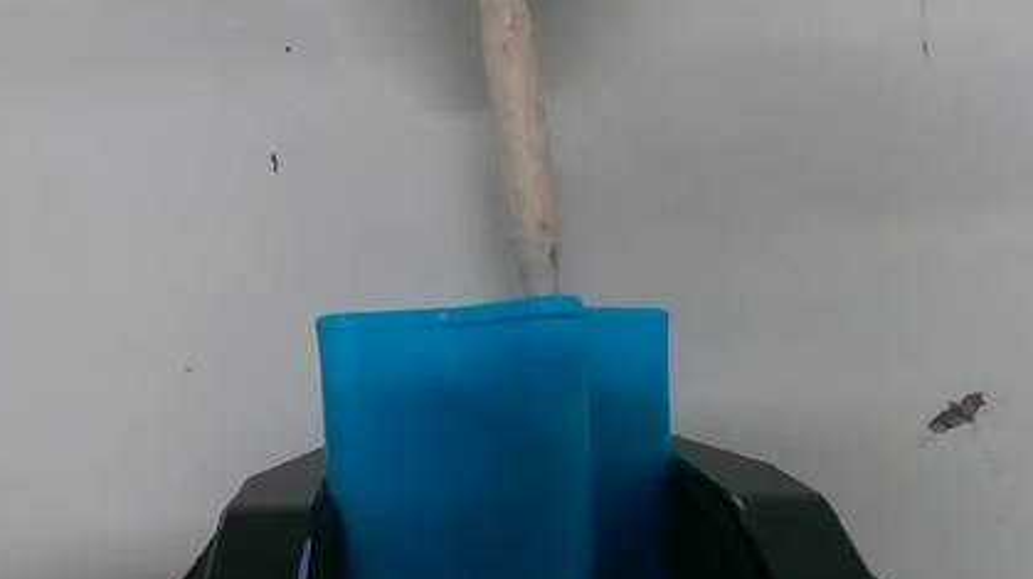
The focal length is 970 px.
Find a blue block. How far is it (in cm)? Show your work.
Pixel: (494, 429)
Opposite edges: (329, 477), (664, 477)
Span in pixels = 664 - 329 = 335 px
Actual span ~ 3.0 cm
Distance from the camera = focal length * actual span / span in pixels = 970 * 3.0 / 335 = 8.7 cm
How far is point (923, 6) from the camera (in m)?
0.127
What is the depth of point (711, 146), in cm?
12.0
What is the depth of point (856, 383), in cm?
11.5
